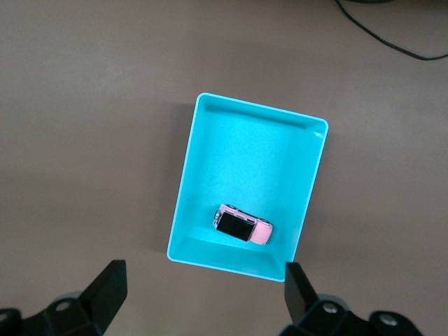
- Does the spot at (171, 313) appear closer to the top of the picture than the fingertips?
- Nope.
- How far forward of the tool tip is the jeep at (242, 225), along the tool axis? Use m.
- Looking down the gripper's axis, the fingertips are behind the jeep at (242, 225) by 0.383 meters.
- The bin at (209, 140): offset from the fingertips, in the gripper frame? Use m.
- Measured from the fingertips in the gripper's frame, the bin at (209, 140) lies 0.019 meters to the left, 0.072 meters up and 0.426 meters forward.
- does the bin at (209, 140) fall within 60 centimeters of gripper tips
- yep
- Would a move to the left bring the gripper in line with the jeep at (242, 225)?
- nope
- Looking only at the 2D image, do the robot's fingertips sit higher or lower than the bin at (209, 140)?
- The robot's fingertips are lower in the 2D image.
